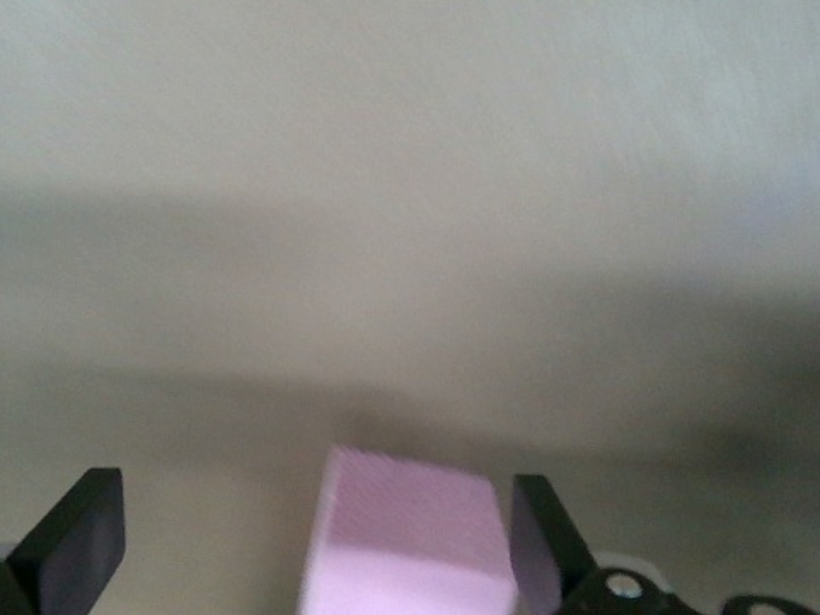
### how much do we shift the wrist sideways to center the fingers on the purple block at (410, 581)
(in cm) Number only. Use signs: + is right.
+2.5

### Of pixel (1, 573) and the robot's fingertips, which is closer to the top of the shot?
the robot's fingertips

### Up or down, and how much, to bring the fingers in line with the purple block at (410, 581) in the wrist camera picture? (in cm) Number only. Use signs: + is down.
+3.5

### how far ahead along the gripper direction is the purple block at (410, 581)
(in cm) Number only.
2.4

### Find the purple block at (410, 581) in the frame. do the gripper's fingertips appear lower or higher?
higher

